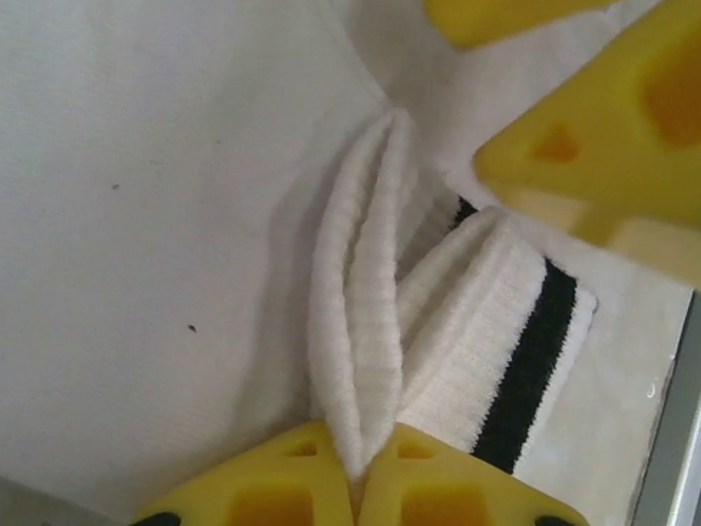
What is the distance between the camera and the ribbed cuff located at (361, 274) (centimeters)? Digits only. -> 9.3
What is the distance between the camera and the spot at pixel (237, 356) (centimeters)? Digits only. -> 9.9
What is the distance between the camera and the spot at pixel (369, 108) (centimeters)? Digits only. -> 11.4
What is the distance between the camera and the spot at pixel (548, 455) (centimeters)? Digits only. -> 13.2
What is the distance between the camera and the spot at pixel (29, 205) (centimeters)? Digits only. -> 8.5
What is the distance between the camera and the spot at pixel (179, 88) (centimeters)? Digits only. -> 9.6
